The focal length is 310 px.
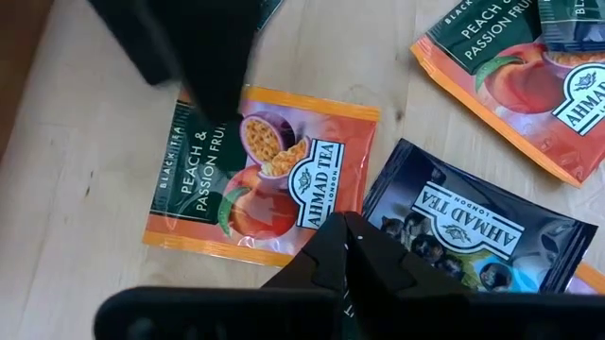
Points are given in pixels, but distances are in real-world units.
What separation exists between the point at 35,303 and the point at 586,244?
0.20 m

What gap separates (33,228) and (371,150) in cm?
14.5

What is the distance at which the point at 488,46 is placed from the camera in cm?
11.4

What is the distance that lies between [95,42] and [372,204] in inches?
5.73

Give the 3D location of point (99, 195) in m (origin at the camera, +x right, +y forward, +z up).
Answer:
(-0.087, 0.128, -0.010)

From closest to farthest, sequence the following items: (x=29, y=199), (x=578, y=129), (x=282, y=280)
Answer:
(x=282, y=280)
(x=578, y=129)
(x=29, y=199)

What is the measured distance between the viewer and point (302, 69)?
0.413 ft

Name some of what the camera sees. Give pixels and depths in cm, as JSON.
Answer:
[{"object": "red-orange peach tea sachet", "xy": [266, 179], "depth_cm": 11.8}, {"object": "dark grey-black sachet", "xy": [472, 227], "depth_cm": 9.8}]

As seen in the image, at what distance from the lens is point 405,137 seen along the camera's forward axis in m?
0.12

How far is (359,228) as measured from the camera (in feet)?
0.29

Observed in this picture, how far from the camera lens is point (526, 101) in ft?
0.35

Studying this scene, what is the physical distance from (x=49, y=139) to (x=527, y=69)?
7.81 inches

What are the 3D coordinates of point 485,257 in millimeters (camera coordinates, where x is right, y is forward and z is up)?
(57, 95, -26)

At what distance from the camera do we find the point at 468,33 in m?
0.12

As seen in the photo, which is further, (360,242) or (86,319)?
(86,319)

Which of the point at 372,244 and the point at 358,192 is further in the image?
the point at 358,192

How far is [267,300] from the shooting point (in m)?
0.04

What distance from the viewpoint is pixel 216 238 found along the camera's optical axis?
117 millimetres
